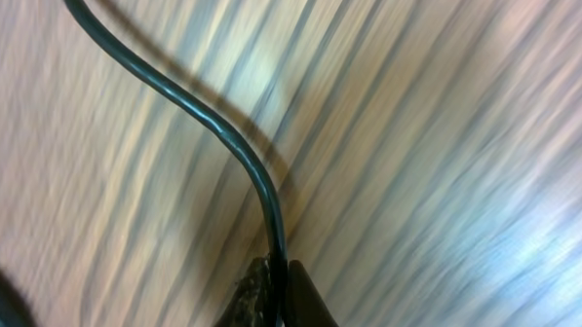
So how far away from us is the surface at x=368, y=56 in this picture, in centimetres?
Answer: 9.5 cm
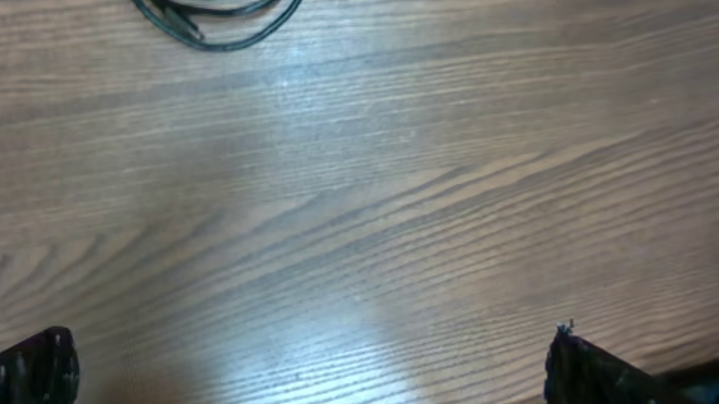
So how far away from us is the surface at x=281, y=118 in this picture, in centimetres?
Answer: 33.2 cm
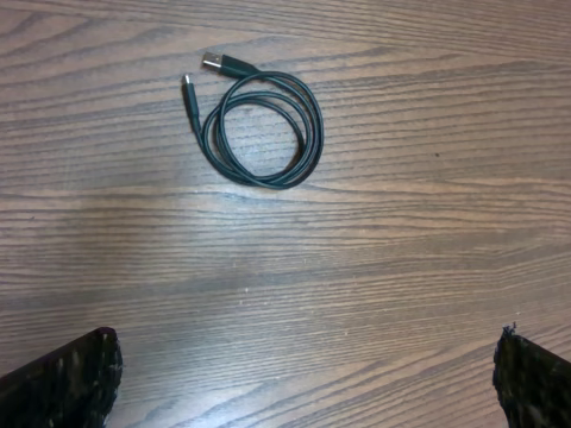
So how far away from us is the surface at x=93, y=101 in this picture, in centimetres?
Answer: 28.3 cm
